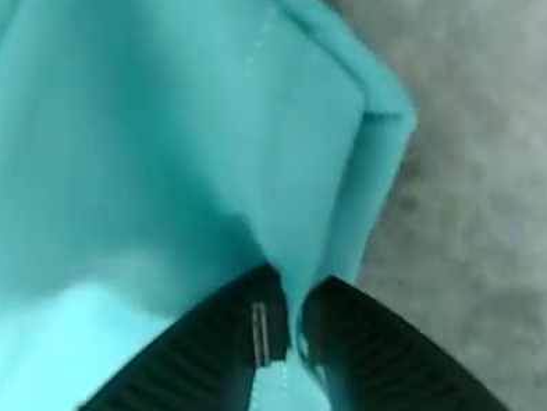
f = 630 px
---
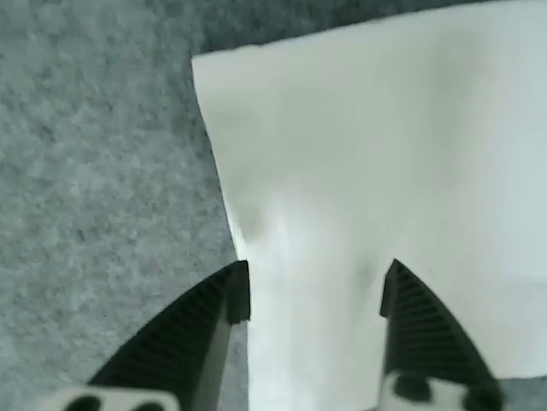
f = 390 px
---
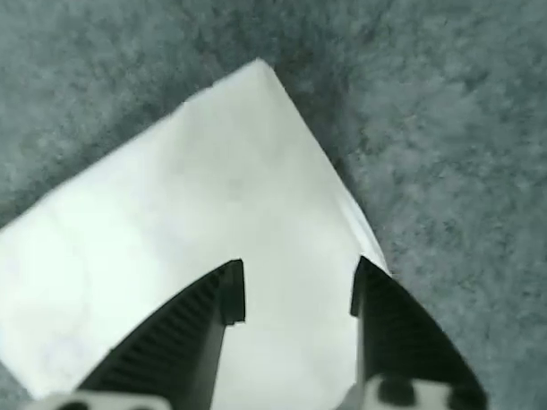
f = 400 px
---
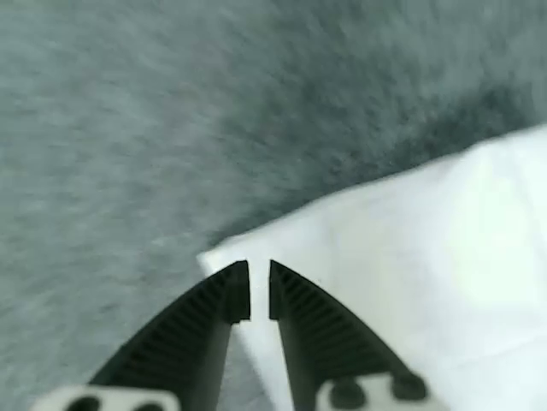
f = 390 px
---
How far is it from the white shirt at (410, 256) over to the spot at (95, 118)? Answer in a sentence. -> The distance separating the white shirt at (410, 256) and the spot at (95, 118) is roughly 18.0 centimeters.
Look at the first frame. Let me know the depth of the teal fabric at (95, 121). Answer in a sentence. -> Seen from the camera, the teal fabric at (95, 121) lies at a depth of 10.4 centimeters.
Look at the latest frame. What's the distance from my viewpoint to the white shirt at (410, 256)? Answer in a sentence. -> The z-distance from the camera to the white shirt at (410, 256) is 19.9 centimeters.
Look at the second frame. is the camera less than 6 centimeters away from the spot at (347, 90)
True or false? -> False
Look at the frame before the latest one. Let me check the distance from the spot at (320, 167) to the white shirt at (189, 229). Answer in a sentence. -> Measured point to point, the spot at (320, 167) and the white shirt at (189, 229) are 6.8 centimeters apart.
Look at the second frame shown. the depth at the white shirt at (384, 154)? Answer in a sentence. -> The distance from the camera to the white shirt at (384, 154) is 13.3 centimeters.
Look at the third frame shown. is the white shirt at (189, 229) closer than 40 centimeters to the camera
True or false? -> True
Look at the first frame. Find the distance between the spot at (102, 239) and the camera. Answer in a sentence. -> The spot at (102, 239) sits 11.8 centimeters from the camera.
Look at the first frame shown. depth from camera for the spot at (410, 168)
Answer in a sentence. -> Relative to the camera, the spot at (410, 168) sits at a depth of 11.9 centimeters.
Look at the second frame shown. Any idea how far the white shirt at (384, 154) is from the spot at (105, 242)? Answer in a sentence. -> A string stretched from the white shirt at (384, 154) to the spot at (105, 242) would measure 10.6 centimeters.
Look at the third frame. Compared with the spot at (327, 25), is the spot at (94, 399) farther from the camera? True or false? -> False
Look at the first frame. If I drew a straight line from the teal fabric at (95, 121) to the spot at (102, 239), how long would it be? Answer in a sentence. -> From the teal fabric at (95, 121) to the spot at (102, 239) it is 2.4 centimeters.
